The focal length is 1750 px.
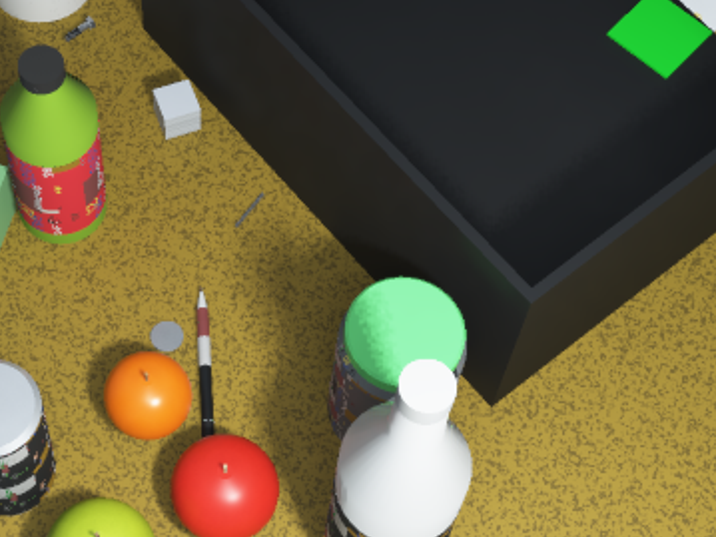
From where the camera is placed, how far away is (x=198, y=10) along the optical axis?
123.6 cm

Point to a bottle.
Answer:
(395, 494)

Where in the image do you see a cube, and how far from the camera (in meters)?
[176,108], 1.289 meters

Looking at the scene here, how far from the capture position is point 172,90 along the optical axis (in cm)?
129.5

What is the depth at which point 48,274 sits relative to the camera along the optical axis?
125.2 centimetres

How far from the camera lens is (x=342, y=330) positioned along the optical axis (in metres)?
1.121

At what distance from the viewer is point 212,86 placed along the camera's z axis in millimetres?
1303
